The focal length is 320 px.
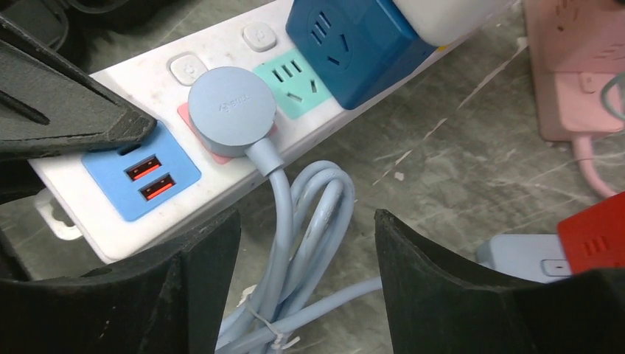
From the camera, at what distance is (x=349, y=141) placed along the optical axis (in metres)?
0.253

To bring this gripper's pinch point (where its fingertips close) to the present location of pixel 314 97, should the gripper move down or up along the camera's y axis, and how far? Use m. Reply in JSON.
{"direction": "up", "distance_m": 0.059}

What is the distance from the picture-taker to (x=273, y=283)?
14.1cm

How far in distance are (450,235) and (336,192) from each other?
128 millimetres

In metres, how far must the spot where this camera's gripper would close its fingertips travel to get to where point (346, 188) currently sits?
0.024

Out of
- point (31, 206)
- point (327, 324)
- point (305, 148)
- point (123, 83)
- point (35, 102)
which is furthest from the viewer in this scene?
point (31, 206)

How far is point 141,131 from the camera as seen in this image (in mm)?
129

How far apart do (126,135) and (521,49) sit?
30.0cm

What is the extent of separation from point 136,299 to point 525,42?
32.6cm

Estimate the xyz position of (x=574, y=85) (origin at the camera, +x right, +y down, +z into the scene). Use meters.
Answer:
(0.185, -0.065, 0.228)

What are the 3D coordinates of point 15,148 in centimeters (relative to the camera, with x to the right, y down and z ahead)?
(-10.6, -0.9, 11.1)

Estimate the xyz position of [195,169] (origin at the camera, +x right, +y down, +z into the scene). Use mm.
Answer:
(-52, -3, 136)

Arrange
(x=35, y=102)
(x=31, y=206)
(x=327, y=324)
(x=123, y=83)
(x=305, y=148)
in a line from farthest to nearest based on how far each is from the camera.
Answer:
1. (x=31, y=206)
2. (x=327, y=324)
3. (x=305, y=148)
4. (x=123, y=83)
5. (x=35, y=102)

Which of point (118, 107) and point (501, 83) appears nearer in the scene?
point (118, 107)

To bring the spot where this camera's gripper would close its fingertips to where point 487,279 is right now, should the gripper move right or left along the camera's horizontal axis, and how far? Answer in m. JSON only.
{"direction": "right", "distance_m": 0.043}

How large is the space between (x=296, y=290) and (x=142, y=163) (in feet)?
0.306

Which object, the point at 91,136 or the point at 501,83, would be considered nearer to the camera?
the point at 91,136

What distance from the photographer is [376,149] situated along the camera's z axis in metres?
0.251

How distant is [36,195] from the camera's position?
13.7 centimetres

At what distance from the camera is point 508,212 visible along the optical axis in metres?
0.238

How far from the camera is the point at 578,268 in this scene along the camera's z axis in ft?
0.622

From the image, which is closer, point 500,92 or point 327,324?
point 327,324

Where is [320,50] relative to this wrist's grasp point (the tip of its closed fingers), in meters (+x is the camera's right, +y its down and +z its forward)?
(0.007, -0.080, 0.006)

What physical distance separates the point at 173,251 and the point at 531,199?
25.1cm

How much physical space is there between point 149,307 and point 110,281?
0.039ft

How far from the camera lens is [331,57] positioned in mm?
155

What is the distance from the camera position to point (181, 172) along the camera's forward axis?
0.134m
